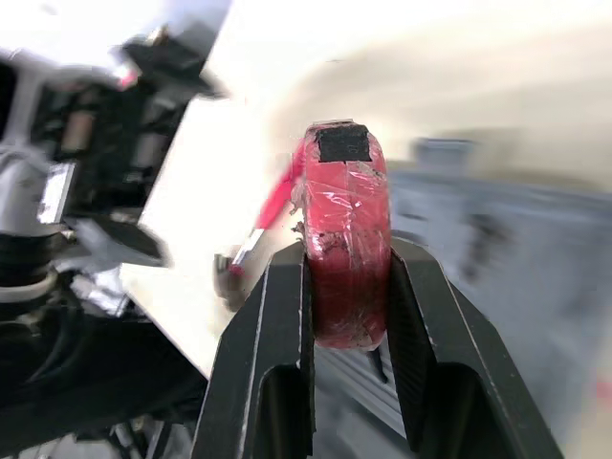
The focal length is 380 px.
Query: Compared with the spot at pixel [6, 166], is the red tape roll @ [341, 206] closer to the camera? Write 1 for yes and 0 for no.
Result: 1
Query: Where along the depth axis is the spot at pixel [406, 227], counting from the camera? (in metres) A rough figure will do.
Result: 0.23 metres
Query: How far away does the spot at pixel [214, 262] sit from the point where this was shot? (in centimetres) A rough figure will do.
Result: 39 centimetres
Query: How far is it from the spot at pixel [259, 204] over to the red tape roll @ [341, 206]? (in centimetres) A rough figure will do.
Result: 30 centimetres
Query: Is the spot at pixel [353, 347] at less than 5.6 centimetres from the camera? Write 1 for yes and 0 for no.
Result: 0
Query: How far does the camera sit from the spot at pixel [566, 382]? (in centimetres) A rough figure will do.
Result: 15 centimetres
